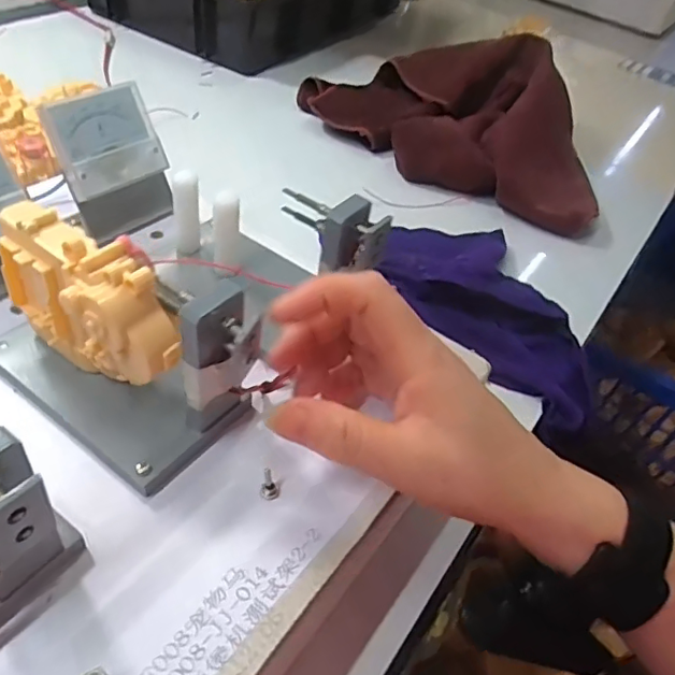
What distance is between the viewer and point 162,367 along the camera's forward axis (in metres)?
0.251

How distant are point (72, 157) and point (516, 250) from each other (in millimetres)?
387

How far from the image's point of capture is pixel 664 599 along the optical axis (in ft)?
0.838

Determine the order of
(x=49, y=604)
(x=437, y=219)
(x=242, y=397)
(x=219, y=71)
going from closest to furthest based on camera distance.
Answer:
1. (x=49, y=604)
2. (x=242, y=397)
3. (x=437, y=219)
4. (x=219, y=71)

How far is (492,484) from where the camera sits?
24.6 centimetres

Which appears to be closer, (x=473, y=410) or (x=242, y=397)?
(x=473, y=410)

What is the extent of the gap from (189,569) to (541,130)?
1.779 ft

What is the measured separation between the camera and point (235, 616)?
0.234 meters

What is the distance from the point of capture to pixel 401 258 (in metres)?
0.504

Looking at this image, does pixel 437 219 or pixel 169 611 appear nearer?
pixel 169 611

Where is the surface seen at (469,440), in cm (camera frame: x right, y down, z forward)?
(5.4, 4.2, 24.4)

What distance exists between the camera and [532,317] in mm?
457

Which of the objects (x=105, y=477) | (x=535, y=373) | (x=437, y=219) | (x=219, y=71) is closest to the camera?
(x=105, y=477)

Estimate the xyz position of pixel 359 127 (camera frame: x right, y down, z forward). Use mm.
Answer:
(23, -222, 633)

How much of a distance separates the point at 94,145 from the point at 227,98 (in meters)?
0.363

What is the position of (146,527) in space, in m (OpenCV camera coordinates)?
(-0.080, 0.080, 0.253)

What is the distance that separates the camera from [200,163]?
0.577 meters

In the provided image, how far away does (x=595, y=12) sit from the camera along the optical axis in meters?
1.075

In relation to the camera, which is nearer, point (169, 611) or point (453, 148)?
point (169, 611)

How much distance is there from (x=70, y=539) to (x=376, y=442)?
4.97 inches

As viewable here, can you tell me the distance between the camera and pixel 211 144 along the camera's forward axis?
1.990 feet

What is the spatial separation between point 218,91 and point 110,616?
0.612 meters

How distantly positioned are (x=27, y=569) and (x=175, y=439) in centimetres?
7.7
